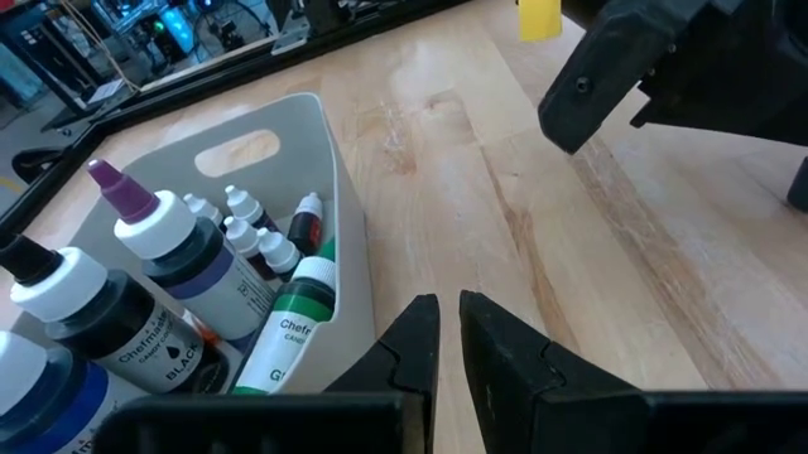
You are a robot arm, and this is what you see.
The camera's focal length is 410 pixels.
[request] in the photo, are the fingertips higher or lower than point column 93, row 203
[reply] lower
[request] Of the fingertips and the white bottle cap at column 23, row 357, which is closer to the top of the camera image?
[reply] the fingertips
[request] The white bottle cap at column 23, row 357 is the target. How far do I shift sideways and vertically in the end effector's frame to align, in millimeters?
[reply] left: 136 millimeters / down: 29 millimeters
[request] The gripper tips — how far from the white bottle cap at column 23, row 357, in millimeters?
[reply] 140 millimeters
